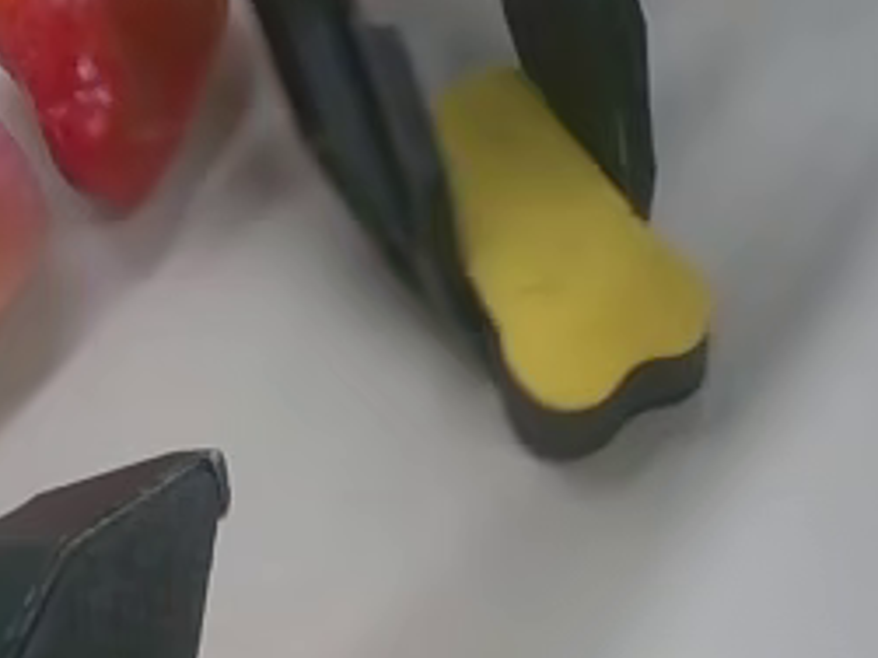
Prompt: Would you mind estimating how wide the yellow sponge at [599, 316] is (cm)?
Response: 3.1 centimetres wide.

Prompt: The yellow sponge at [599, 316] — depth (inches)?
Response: It's 8.9 inches away.

